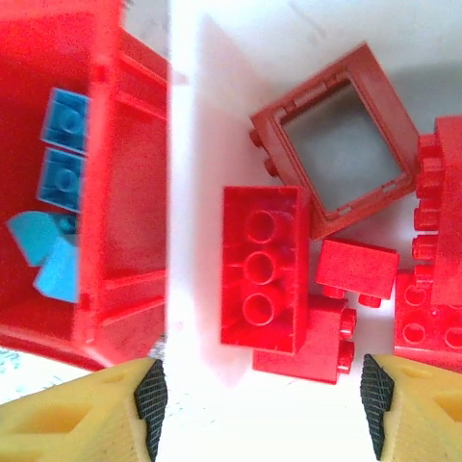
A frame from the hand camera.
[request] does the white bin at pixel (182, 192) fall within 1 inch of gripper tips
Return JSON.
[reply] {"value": false}
